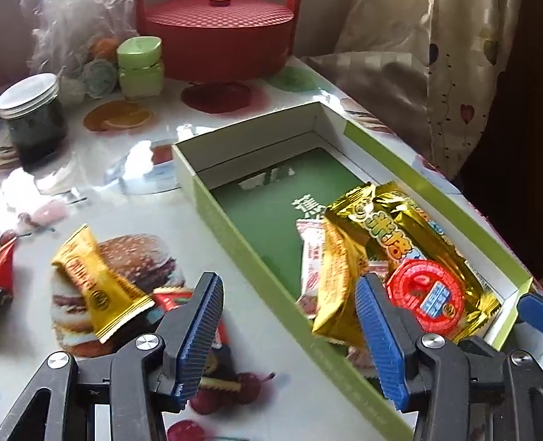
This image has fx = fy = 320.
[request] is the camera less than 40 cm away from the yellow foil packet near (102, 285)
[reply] yes
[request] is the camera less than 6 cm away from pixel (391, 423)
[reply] no
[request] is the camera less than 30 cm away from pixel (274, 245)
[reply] yes
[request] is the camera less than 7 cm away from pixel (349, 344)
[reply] no
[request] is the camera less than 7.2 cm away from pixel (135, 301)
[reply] no
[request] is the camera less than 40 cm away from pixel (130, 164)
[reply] yes
